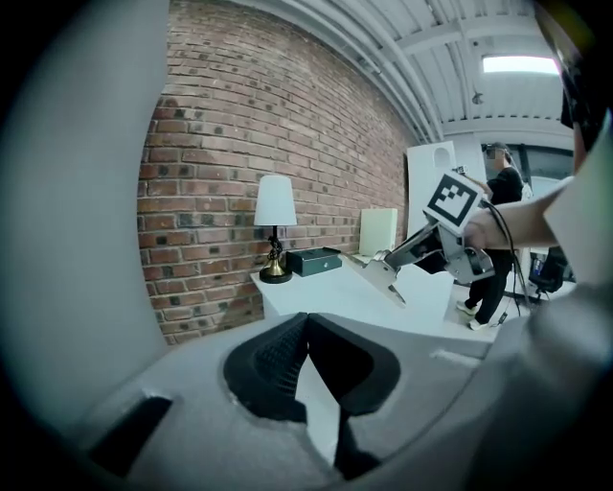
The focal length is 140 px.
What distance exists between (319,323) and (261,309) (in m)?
0.65

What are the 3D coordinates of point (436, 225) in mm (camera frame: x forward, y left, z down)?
(158, -174, -25)

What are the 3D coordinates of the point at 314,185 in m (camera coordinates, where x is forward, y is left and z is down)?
(0.725, -0.034, -0.307)

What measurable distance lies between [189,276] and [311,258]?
48.8 cm

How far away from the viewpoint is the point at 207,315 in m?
0.49

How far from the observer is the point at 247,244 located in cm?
56.8

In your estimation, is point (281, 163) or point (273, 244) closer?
point (273, 244)

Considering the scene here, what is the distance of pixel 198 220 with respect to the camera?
44.4 centimetres

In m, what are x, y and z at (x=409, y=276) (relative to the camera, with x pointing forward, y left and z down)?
(0.575, -0.463, 0.149)

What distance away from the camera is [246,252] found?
1.871ft

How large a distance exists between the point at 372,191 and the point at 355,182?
0.23 metres

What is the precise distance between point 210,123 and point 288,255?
64.4cm

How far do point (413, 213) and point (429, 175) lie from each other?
47.5 cm

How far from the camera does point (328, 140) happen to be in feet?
2.42

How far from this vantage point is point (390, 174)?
4.110 ft

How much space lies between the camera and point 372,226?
926mm

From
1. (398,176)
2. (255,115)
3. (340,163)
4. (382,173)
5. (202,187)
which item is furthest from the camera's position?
(398,176)

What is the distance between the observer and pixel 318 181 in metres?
0.74

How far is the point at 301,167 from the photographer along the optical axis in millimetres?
662

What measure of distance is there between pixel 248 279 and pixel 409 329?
0.59 m

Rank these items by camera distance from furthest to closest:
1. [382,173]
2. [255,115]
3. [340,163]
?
1. [382,173]
2. [340,163]
3. [255,115]

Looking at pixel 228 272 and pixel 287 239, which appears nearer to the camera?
pixel 228 272
